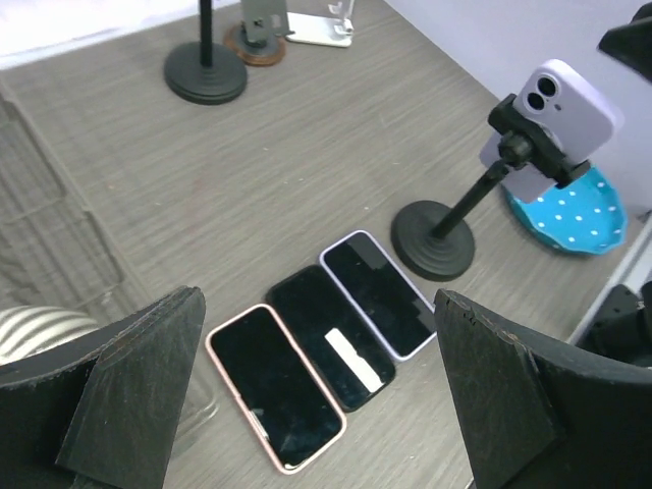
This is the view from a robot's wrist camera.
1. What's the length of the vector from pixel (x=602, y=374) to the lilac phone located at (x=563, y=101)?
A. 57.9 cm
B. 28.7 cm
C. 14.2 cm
B
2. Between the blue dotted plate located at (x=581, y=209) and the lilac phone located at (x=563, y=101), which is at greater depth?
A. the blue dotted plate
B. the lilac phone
A
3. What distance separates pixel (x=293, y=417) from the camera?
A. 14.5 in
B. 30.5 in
A
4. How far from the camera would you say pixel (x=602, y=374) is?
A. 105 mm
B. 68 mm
B
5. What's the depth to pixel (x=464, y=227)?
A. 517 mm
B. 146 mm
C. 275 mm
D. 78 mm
A
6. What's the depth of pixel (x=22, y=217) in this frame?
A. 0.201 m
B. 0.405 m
B
